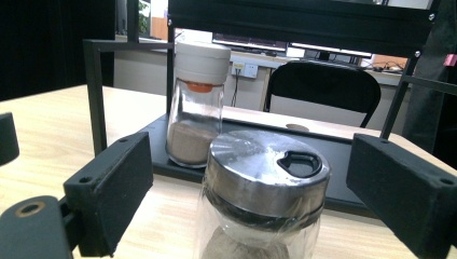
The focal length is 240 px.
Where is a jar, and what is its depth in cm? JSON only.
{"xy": [202, 60], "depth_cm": 28.7}
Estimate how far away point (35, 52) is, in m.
1.334
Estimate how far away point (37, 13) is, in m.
1.301
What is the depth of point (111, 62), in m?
1.437
